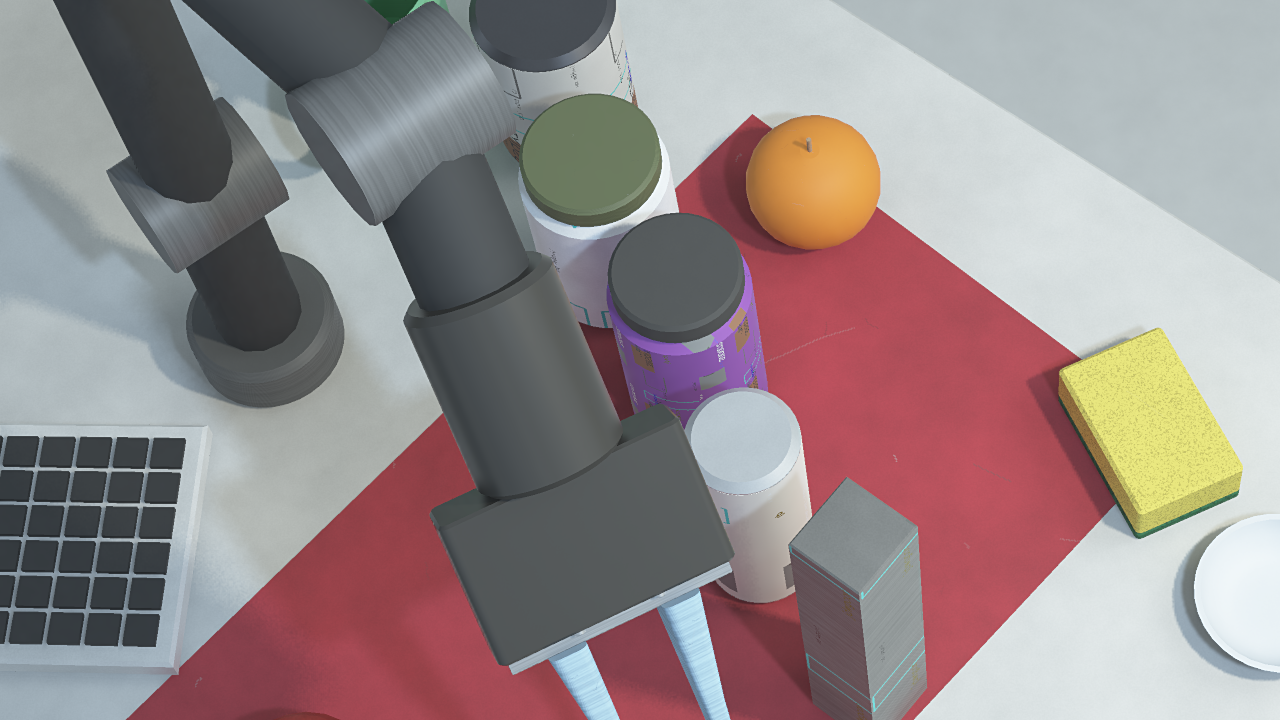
What's the spatial distance between the sponge seen at (1149, 433) and the box seen at (860, 606), in feet?
Answer: about 0.8 feet
What's the distance between the surface at (512, 421) and the jar seen at (683, 313), in feet?
Answer: about 0.9 feet
Could you estimate how far the jar seen at (683, 313) is from the camera, in feet?
Answer: about 4.4 feet
Is the box seen at (860, 606) nearer to the point the photo was taken from than the surface at (1234, 381)? (yes/no)
Answer: yes
Which is nearer to us in this shot, the sponge seen at (1149, 433) or the surface at (512, 421)?
Answer: the surface at (512, 421)
How far off is the surface at (888, 692) from whoever took this picture, in feet?
Answer: about 4.4 feet
How far back from the lens is the surface at (3, 634), in feet?
Answer: about 4.7 feet
How far from the camera would you say the surface at (1203, 270) is, in feet?
Answer: about 4.9 feet
